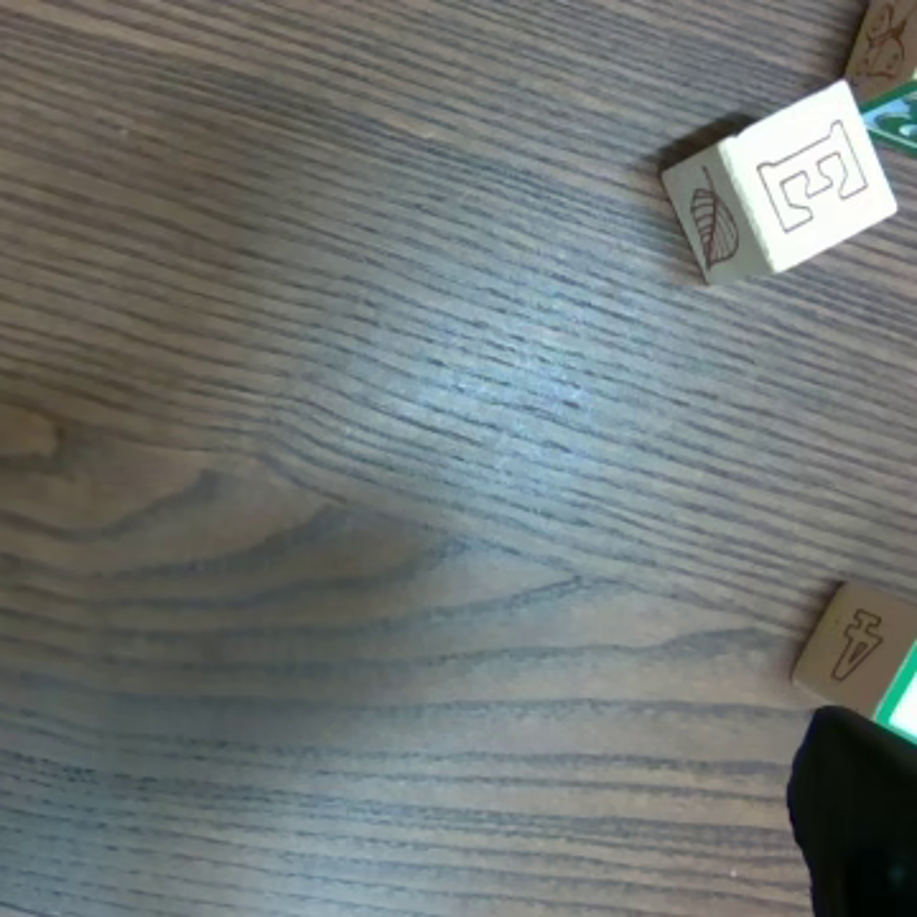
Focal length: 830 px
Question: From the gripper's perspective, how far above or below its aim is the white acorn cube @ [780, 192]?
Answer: Estimate: 4.7 cm up.

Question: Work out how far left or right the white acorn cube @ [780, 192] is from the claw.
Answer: 9.1 cm to the right, approximately.

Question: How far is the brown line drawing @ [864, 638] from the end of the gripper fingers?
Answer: 16.1 cm.

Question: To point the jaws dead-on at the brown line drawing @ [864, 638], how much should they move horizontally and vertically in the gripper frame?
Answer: Move the gripper 12.4 cm to the right and 5.2 cm down.

